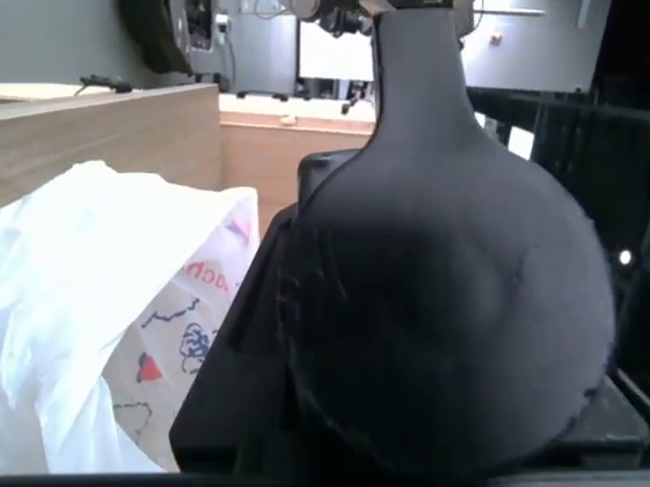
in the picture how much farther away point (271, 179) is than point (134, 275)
51.7 cm.
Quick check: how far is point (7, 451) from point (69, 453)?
2.3 cm.
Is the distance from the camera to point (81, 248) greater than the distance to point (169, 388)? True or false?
False.
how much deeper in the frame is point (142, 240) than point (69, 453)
3.4 cm.
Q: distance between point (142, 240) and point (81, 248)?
2.9 cm.
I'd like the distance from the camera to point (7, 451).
17.8 cm.
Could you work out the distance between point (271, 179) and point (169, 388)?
40.2 cm.
